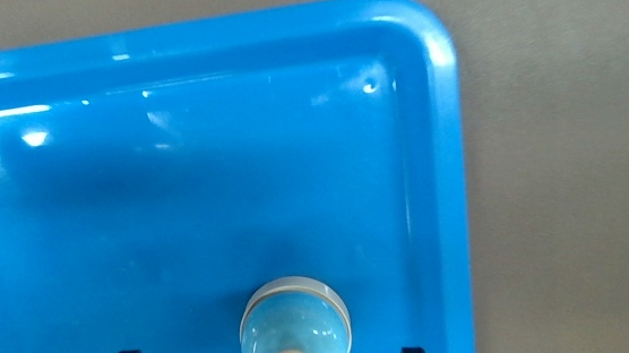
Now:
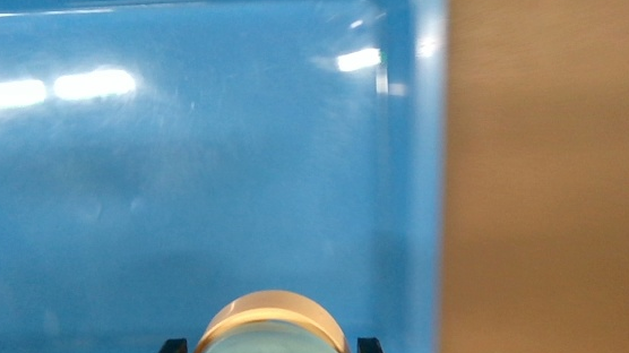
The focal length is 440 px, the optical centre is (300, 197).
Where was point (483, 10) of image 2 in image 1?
[491, 45]
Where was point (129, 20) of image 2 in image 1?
[157, 95]
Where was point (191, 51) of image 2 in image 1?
[216, 116]
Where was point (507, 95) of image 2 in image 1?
[524, 123]
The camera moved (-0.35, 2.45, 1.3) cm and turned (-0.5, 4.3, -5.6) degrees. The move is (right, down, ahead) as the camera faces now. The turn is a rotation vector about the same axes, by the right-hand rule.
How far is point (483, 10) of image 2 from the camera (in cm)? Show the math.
Match in image 1: (491, 45)
Lens distortion: small
Without the rotation = (491, 45) rotated by (0.5, -4.3, 5.6) degrees = (467, 63)
Disparity in y = 63 − 10 = 53 px
Pixels from centre = 63 − 197 = -134 px
Depth = (focal length × move down − pixels from centre × move ahead) / disparity = (440 × 2.45 − (-134) × 1.3) / 53 = (1078 − (-174.2)) / 53 = 1252.2 / 53 = 23.6 cm
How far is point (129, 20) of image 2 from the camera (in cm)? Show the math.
Match in image 1: (157, 95)
Lens distortion: small
Without the rotation = (157, 95) rotated by (0.5, -4.3, 5.6) degrees = (130, 73)
Disparity in y = 73 − 20 = 53 px
Pixels from centre = 73 − 197 = -124 px
Depth = (focal length × move down − pixels from centre × move ahead) / disparity = (440 × 2.45 − (-124) × 1.3) / 53 = (1078 − (-161.2)) / 53 = 1239.2 / 53 = 23.4 cm
